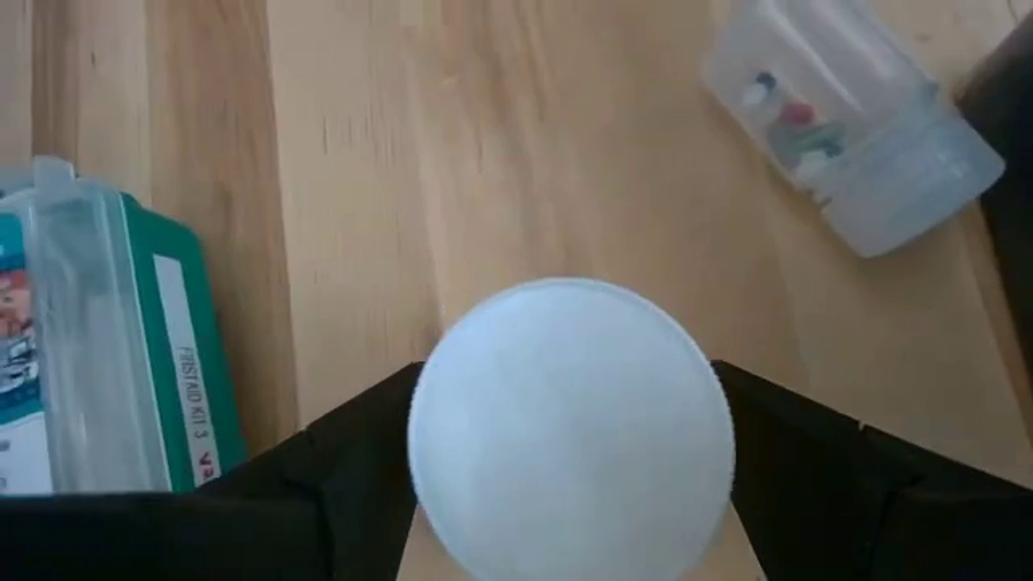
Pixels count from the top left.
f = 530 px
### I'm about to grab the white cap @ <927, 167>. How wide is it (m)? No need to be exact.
around 0.02 m

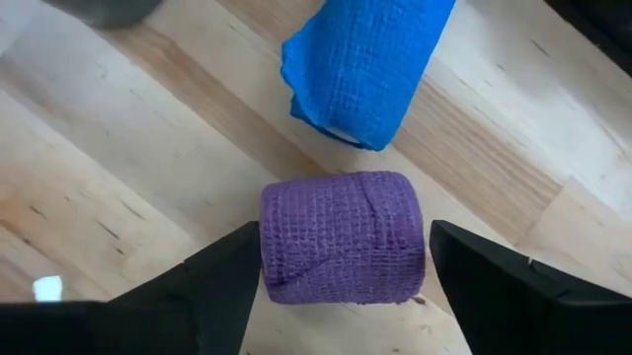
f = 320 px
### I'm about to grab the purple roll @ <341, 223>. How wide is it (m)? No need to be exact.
around 0.05 m

